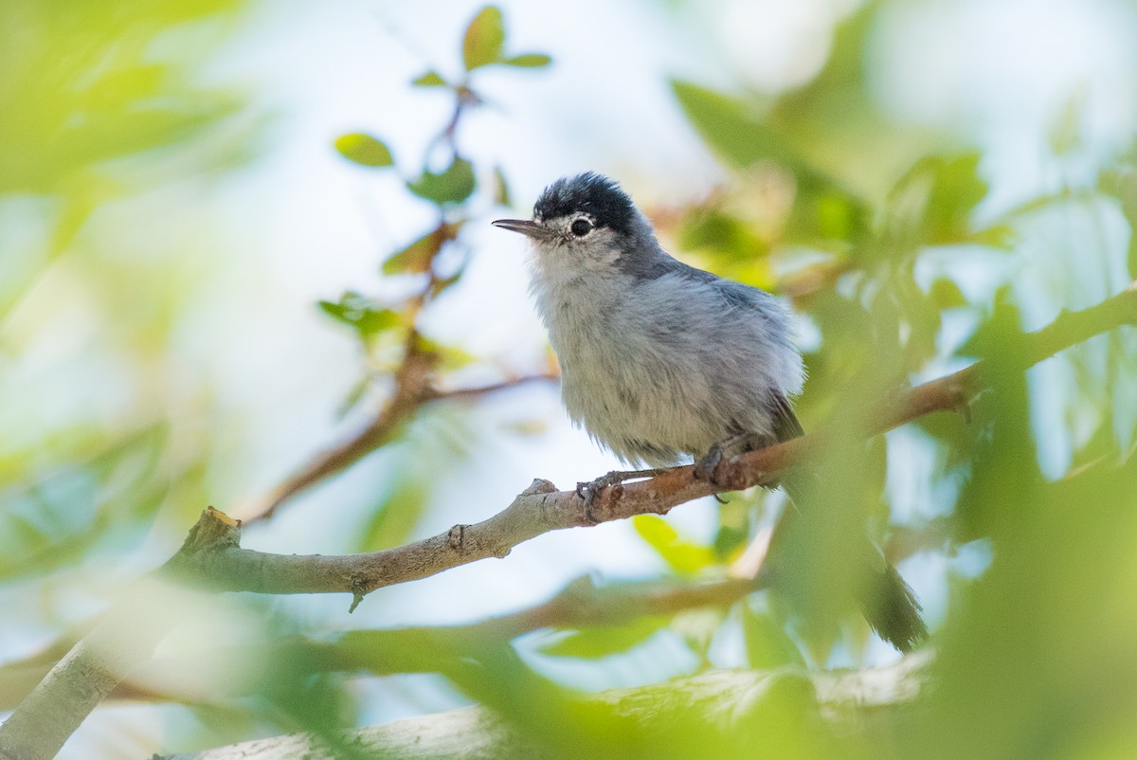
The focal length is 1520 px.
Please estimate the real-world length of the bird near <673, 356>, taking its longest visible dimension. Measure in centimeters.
It comes to about 10 cm.
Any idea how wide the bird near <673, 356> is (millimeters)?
About 46 mm across.
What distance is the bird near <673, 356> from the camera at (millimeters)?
Roughly 254 mm.
